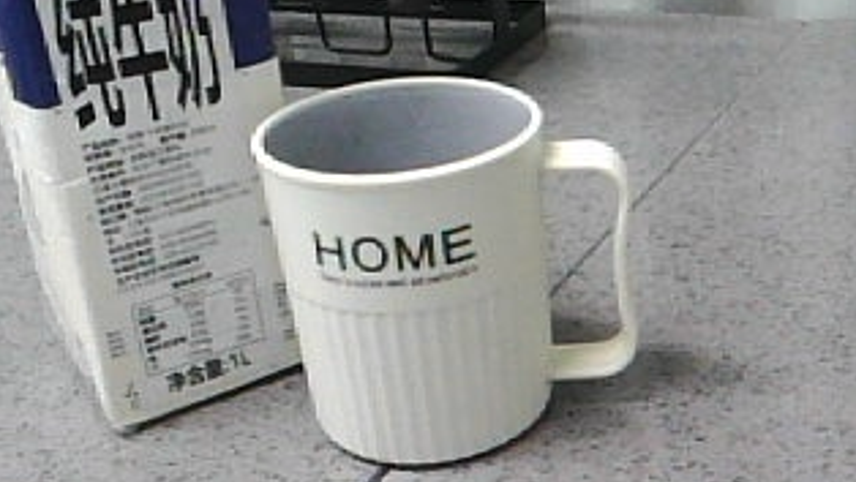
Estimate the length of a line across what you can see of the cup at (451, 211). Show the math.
True size ≈ 11.5 cm
Edges: (420, 78), (505, 444)
Size in the image = √((505 − 420)² + (444 − 78)²) = 376 px
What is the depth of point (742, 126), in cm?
63.0
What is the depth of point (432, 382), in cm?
38.5
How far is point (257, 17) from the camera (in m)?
0.396
